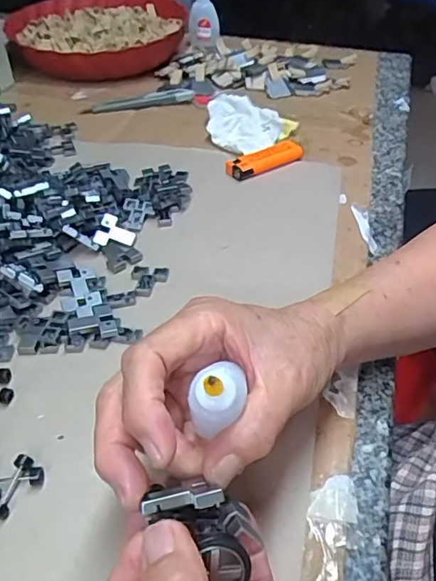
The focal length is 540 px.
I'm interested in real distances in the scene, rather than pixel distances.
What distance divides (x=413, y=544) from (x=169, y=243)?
0.280 metres

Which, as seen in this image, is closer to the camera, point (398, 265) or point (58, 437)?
point (58, 437)

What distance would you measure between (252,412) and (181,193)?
0.288 meters

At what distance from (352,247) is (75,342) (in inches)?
9.05

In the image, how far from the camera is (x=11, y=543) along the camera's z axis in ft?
0.862

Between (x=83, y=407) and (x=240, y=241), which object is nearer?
(x=83, y=407)

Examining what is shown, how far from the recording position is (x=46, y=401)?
12.73 inches

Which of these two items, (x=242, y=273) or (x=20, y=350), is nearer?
(x=20, y=350)

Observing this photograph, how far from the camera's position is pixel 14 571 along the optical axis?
253mm

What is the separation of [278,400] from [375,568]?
10.4 centimetres

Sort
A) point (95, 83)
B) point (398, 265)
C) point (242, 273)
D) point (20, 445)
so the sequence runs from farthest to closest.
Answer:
point (95, 83) > point (242, 273) > point (398, 265) > point (20, 445)

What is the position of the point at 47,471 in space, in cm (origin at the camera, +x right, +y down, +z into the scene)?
(-8.8, 9.4, 28.7)

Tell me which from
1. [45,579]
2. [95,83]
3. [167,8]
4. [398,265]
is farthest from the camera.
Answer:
[167,8]

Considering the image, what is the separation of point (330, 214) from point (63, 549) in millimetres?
337

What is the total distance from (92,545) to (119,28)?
2.332 feet

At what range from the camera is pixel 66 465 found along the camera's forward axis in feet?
0.949

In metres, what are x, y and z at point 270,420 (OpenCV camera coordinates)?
(0.022, 0.055, 0.225)

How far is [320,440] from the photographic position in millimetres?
302

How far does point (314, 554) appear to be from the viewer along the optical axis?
254 millimetres

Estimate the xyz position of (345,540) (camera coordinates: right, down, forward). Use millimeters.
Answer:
(63, 123, 259)

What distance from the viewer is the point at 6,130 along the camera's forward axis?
546 millimetres

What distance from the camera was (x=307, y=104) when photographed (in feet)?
2.142

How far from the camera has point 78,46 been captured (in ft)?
2.353
